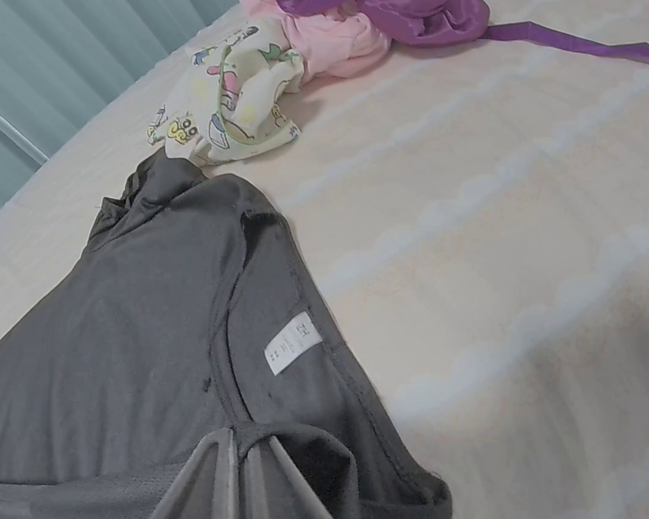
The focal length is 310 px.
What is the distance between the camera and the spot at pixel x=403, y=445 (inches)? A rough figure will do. Depth: 5 inches.
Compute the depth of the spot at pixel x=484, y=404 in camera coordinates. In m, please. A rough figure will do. The spot at pixel x=484, y=404 sits about 0.12 metres away.
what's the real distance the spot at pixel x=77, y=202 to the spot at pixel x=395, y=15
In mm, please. Roughly 542 millimetres in a straight line.
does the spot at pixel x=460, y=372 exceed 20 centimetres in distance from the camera Nope.
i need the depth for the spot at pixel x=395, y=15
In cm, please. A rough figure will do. That's 25 centimetres.
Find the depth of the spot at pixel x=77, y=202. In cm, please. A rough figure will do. Maybe 43 centimetres.
